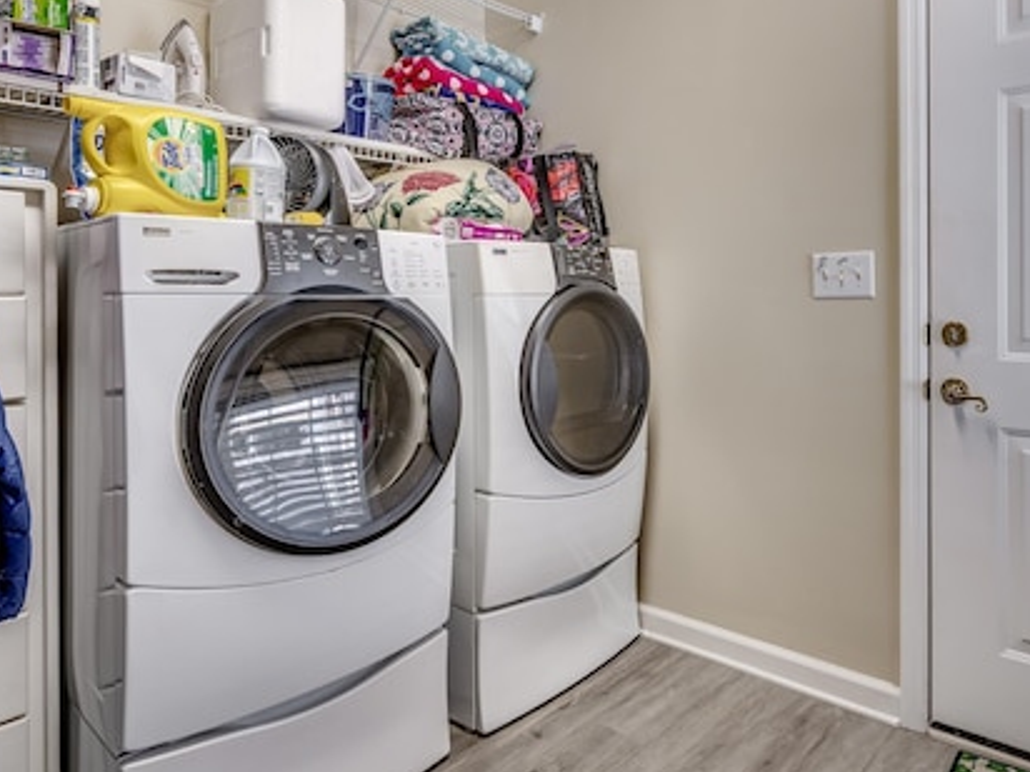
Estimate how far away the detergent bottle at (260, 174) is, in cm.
159.1
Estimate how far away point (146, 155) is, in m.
1.470
